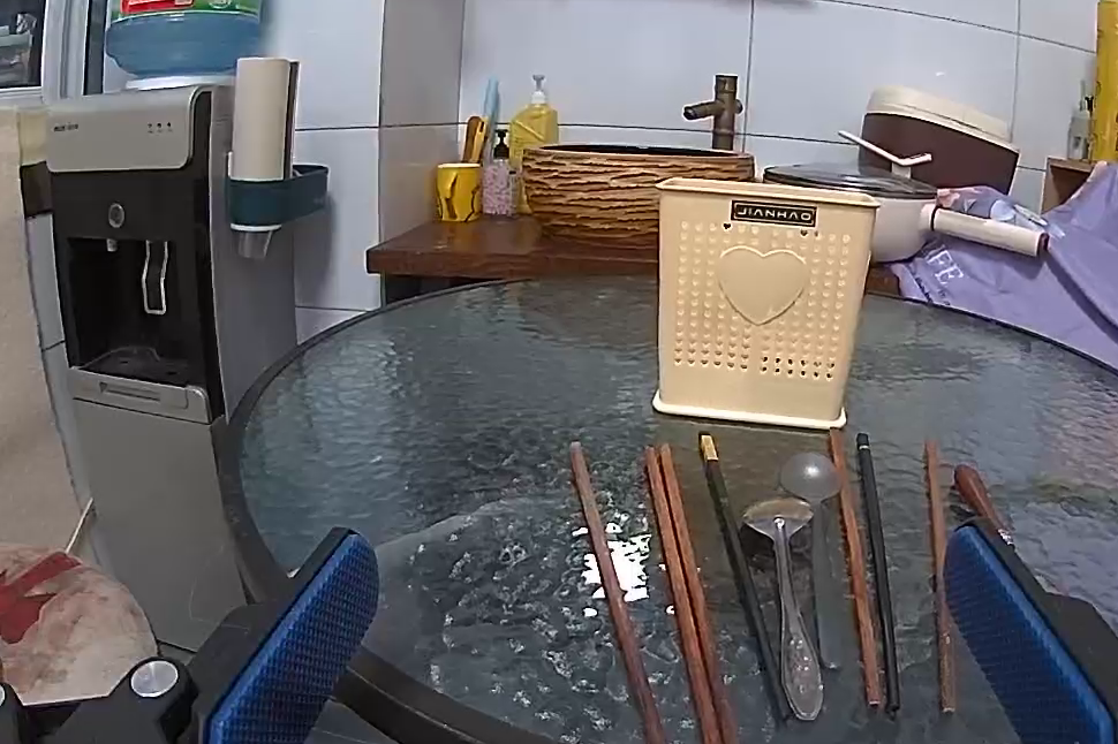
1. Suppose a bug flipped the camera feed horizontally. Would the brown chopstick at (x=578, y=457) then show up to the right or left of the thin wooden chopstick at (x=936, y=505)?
right
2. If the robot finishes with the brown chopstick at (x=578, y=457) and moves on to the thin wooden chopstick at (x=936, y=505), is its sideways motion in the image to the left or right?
right
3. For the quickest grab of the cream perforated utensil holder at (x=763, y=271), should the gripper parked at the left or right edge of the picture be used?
right
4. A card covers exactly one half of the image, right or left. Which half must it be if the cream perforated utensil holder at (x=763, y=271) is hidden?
right
